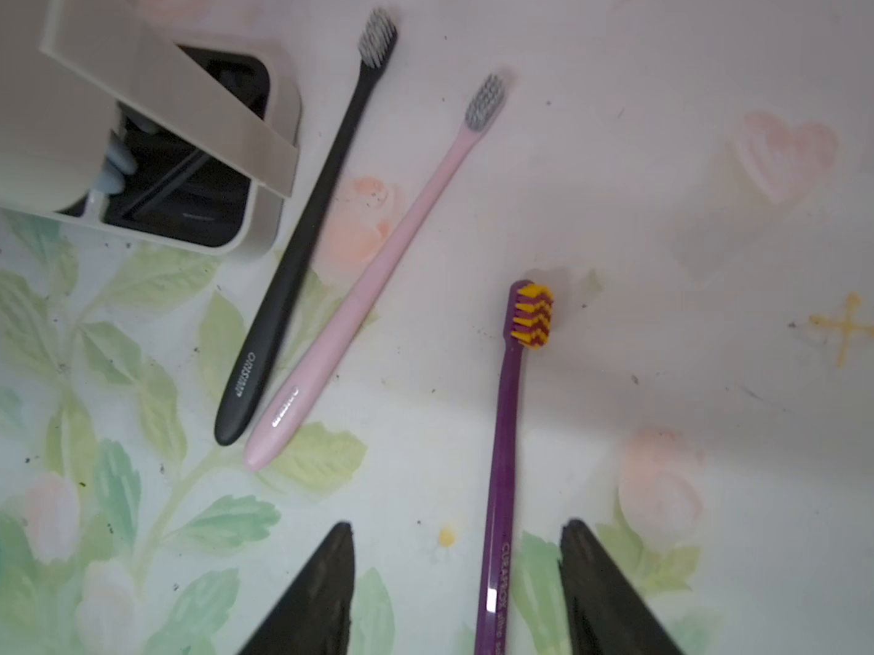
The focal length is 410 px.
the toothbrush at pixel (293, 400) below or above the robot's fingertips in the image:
above
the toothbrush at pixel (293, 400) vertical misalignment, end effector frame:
down by 27 millimeters
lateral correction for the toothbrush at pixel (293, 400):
left
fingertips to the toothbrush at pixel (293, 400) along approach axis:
79 millimeters
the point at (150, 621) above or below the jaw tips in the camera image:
below
